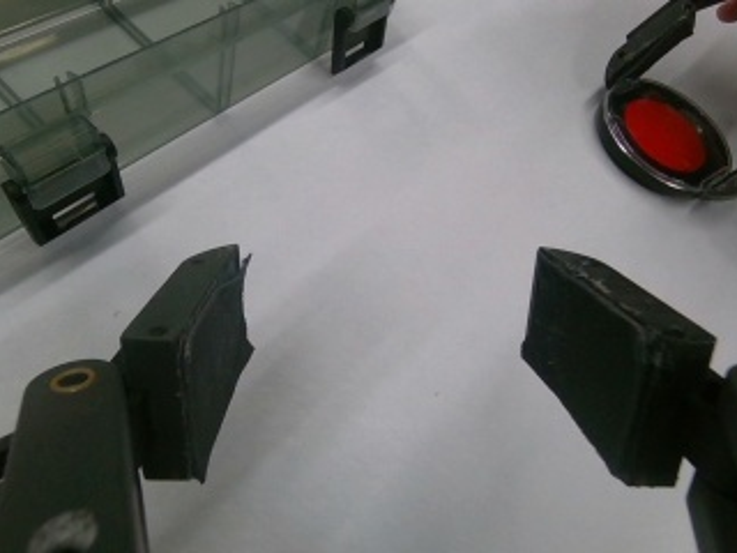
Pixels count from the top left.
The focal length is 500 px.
[request] how much further is the case located at (162, 93) than the surface at (666, 464) from the cam
Tell me briefly.
[reply] By about 6 cm.
[request] What's the camera's distance to the surface at (510, 102)? Tell me briefly.
[reply] Depth: 22 cm.
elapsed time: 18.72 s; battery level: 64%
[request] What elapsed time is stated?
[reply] 18.72 s
[request] How do the surface at (270, 533) and the surface at (507, 494) compare, which is closer to the camera? Tell me briefly.
[reply] the surface at (270, 533)
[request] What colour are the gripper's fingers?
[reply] The gripper's fingers are black.
[request] Need to know the nearer one: the surface at (408, 95) or the surface at (194, 91). Tell me briefly.
[reply] Closer: the surface at (194, 91)
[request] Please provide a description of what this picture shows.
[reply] Two dark gripper fingers are held open above a white surface, with a transparent container with dark clips at the upper left and an open round black case with a red centre at the upper right.
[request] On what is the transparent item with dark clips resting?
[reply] On a white surface
